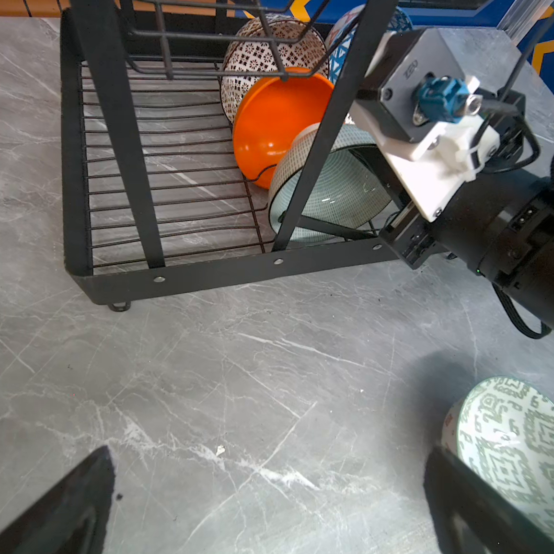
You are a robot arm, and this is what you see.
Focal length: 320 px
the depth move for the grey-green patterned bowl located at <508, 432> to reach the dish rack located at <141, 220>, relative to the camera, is closer
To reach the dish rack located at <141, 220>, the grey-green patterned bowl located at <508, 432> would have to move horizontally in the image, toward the left.
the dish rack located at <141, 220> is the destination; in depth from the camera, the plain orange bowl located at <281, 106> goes closer
